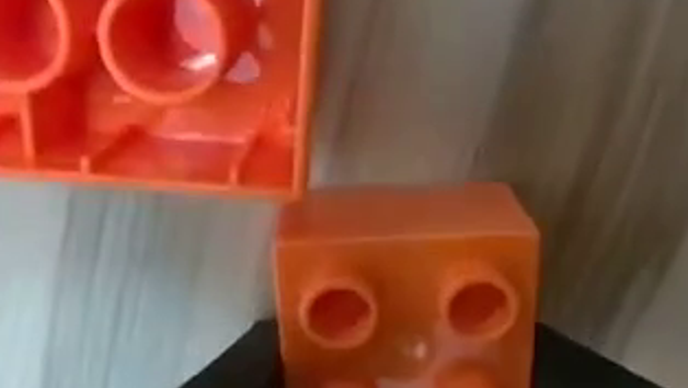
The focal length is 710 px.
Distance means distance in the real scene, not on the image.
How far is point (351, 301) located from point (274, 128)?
23 mm

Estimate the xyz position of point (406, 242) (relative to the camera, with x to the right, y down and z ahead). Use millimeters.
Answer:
(7, 6, 83)

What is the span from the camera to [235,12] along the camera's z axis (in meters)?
0.076

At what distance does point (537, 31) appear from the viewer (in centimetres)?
10.0

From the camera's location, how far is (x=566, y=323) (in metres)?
0.114

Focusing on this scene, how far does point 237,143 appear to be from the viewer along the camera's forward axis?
0.086m

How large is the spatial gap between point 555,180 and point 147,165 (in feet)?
0.199

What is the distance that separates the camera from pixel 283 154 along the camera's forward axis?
8.2 centimetres

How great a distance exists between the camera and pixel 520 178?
10.7cm

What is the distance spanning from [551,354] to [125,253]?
0.064 meters

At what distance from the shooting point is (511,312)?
0.083 meters

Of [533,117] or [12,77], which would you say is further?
[533,117]

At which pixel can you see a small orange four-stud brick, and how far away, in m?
[406,318], 0.086 m

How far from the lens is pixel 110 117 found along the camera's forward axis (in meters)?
0.085

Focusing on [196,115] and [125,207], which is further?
[125,207]

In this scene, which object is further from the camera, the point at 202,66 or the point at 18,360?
the point at 18,360

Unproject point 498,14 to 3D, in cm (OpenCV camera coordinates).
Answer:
(2.1, -2.5, 9.9)
